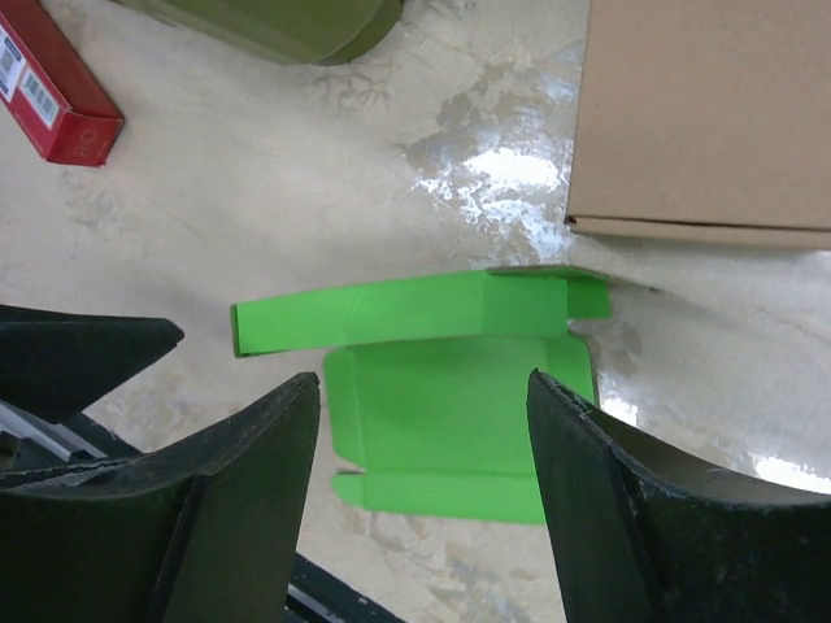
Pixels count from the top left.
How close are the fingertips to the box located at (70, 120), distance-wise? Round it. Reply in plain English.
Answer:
I estimate 0.34 m.
